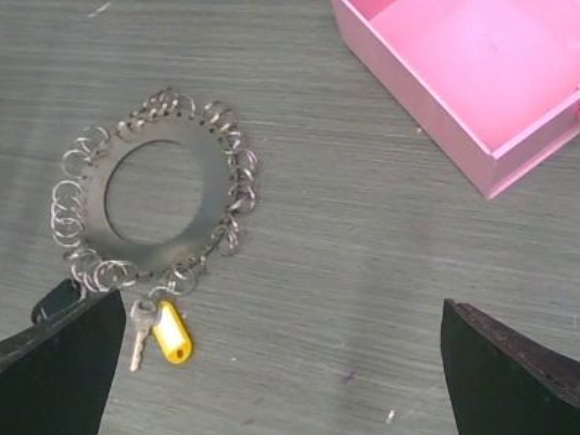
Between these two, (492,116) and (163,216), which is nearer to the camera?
(492,116)

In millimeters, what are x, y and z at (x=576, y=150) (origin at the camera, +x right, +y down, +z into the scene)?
(185, -43, 372)

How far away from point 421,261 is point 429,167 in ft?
0.216

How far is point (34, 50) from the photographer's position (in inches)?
20.57

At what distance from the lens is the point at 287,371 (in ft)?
1.236

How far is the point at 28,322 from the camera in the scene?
43.9cm

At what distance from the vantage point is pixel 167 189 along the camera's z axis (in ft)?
1.451

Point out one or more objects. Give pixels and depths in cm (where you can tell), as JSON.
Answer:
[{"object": "keyring", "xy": [214, 194]}, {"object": "yellow key", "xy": [170, 330], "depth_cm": 40.1}, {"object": "pink box", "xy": [404, 76], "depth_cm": 35.6}]

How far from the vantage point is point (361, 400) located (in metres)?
0.359

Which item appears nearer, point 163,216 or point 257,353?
point 257,353

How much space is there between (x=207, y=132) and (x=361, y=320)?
188 millimetres

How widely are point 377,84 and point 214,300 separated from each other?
196mm

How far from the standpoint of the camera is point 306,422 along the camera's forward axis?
14.31 inches

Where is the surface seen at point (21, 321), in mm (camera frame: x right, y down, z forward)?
(-210, 81, 441)

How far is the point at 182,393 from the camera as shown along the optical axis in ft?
1.282

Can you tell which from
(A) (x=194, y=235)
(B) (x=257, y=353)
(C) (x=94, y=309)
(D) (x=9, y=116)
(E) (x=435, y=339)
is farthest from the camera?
(D) (x=9, y=116)

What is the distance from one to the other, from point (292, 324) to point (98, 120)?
0.240 metres

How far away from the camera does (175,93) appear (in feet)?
1.534
